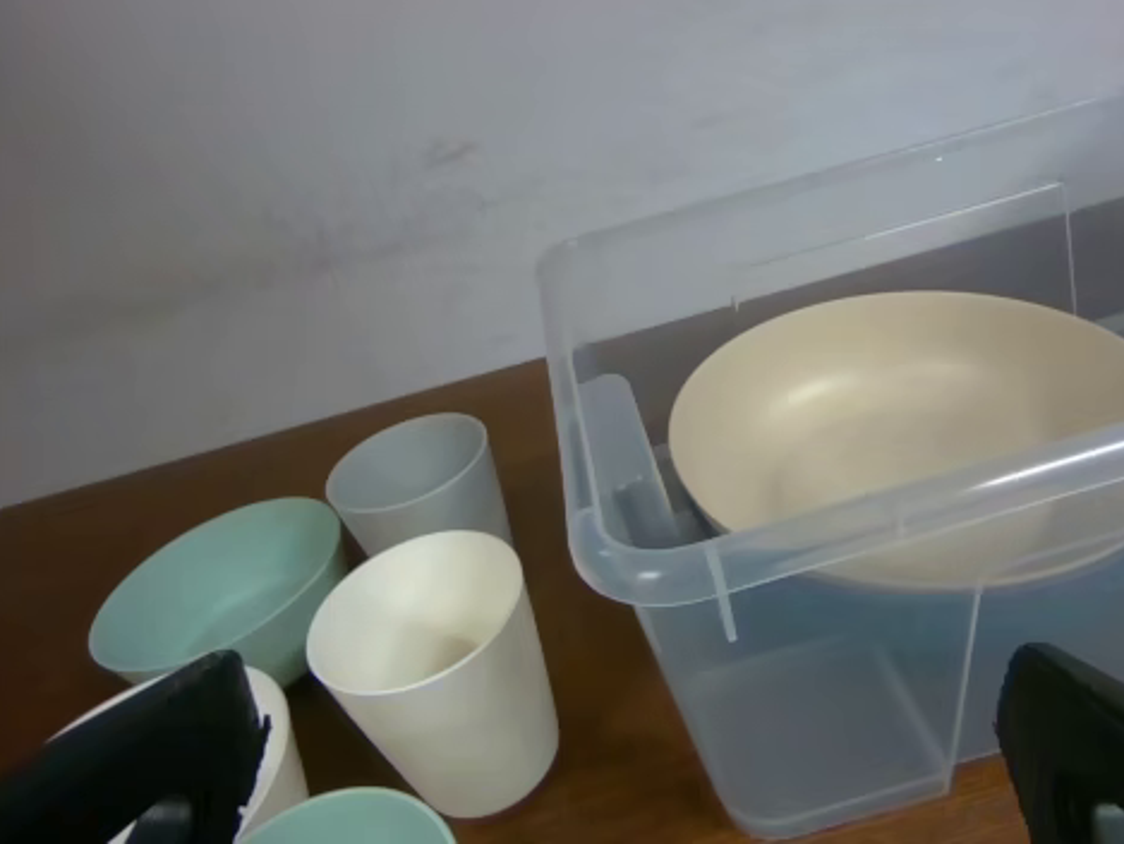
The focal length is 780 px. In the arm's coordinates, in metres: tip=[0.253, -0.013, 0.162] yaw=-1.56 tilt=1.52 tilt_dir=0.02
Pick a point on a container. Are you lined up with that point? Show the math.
Container: pixel (875, 677)
Spot straight below the gripper: below the picture
Error right in the picture ≈ 0.045 m
Error up in the picture ≈ 0.089 m
Picture right, in the arm's axes = (cos(yaw), sin(yaw)) = (cos(-1.56), sin(-1.56)) = (0.011, -1.000)
Picture up, in the arm's axes = (-sin(yaw), cos(yaw)) = (1.000, 0.011)
Move = error right × picture right + error up × picture up = 0.045 × (0.011, -1.000) + 0.089 × (1.000, 0.011) = (0.089, -0.044) m
New position = tip + move = (0.253, -0.013) + (0.089, -0.044) = (0.342, -0.057) m
Length of the move = √(0.089² + (-0.044)²) = 0.099 m
Lined up (within 0.02 m)? 0.099 ≥ 0.02, so no
